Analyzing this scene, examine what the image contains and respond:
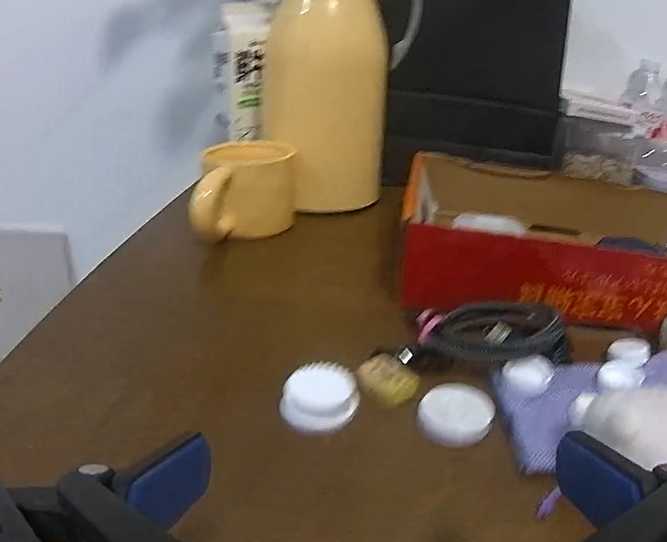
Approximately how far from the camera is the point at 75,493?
8.3 centimetres

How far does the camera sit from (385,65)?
0.570 meters

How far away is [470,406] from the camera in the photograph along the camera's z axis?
287 mm

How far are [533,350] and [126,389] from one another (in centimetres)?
24.8

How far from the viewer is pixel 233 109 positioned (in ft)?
2.106

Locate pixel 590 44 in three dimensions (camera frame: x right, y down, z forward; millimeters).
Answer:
(380, -351, 707)

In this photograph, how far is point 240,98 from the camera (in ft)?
2.086

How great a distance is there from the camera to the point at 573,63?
0.724m

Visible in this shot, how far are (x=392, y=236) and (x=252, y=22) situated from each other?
0.319 m

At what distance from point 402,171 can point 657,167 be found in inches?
15.33

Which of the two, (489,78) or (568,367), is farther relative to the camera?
(489,78)

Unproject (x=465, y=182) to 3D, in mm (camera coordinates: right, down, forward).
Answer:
(143, -98, 576)

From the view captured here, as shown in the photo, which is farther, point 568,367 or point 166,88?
point 166,88

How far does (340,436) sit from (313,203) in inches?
13.73

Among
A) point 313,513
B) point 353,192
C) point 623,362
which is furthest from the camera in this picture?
point 353,192

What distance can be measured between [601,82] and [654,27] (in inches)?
5.27

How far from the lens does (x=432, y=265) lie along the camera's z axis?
0.380 m

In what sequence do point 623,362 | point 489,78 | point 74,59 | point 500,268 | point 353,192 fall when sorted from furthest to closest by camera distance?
point 74,59
point 489,78
point 353,192
point 500,268
point 623,362

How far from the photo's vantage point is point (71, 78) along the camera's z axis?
32.91 inches

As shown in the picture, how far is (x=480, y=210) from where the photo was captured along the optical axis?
586 millimetres

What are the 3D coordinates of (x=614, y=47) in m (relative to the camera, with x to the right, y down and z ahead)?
(0.419, -0.351, 0.701)

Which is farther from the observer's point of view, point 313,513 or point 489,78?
point 489,78

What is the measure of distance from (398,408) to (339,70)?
1.223 ft
